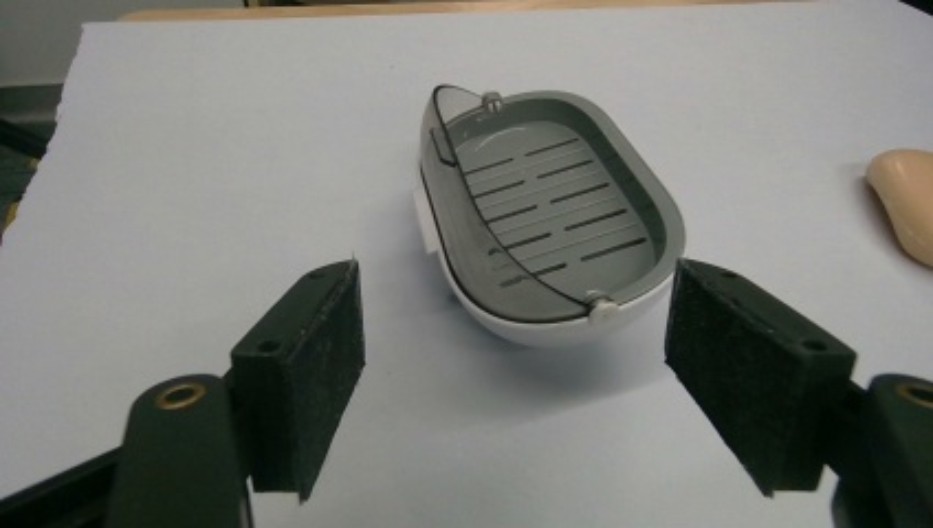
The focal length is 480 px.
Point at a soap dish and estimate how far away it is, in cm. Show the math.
Pixel: (553, 225)
Edges: (418, 211), (683, 226)
Apparent span = sqrt((683 - 418)^2 + (226 - 211)^2) = 265 px
Physical span: about 9.9 cm
Depth = focal length * physical span / apparent span = 480 * 9.9 / 265 = 17.9 cm
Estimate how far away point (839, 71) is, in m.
0.398
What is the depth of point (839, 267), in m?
0.240
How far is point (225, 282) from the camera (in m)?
0.202
